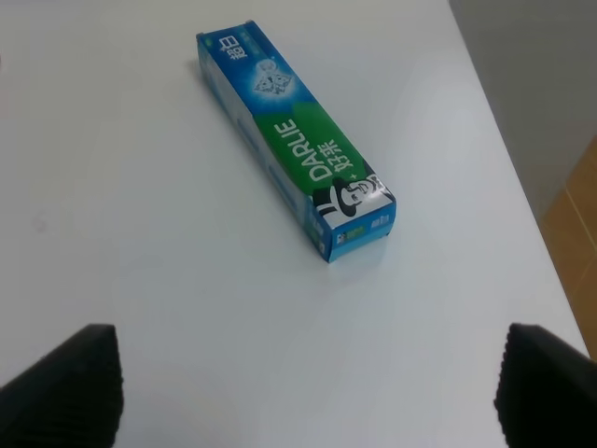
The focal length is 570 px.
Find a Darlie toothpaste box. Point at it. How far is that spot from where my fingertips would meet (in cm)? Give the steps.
Where the fingertips would meet: at (312, 366), depth ≈ 12.0 cm
Darlie toothpaste box: at (339, 200), depth ≈ 40.5 cm
Ahead = object depth - fingertip depth = 40.5 - 12.0 = 28.5 cm
Right of the fingertips ≈ 2.5 cm
Down from the fingertips ≈ -4.7 cm
Distance = sqrt(ahead^2 + right^2 + down^2) = sqrt(28.5^2 + 2.5^2 + (-4.7)^2) = 29.0 cm
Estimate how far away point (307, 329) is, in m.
0.39
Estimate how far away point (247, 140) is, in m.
0.49
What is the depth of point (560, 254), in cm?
140.1
